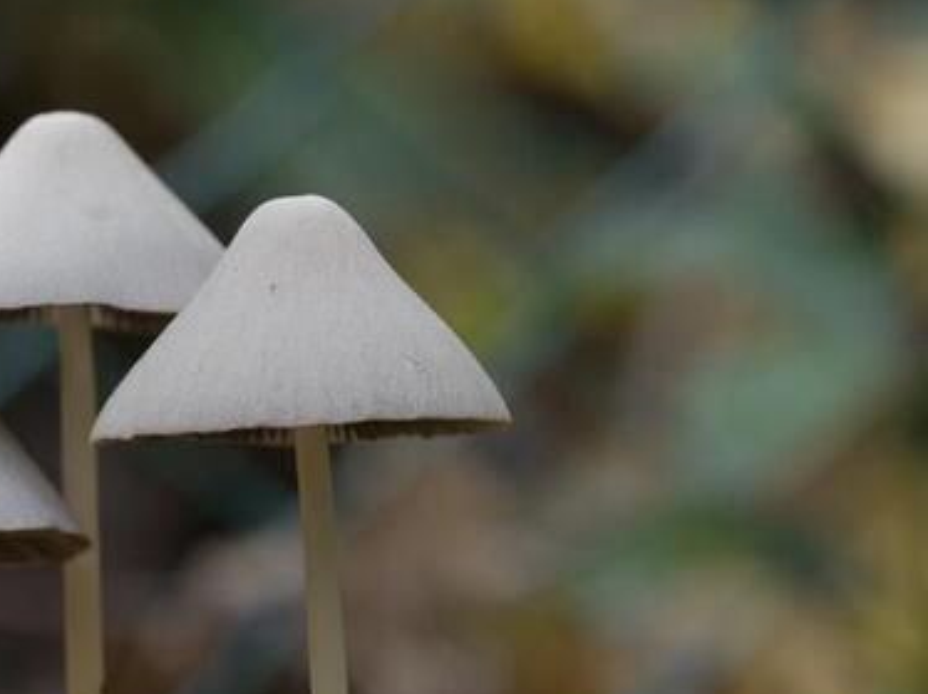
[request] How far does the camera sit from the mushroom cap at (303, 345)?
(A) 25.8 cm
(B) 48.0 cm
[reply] A
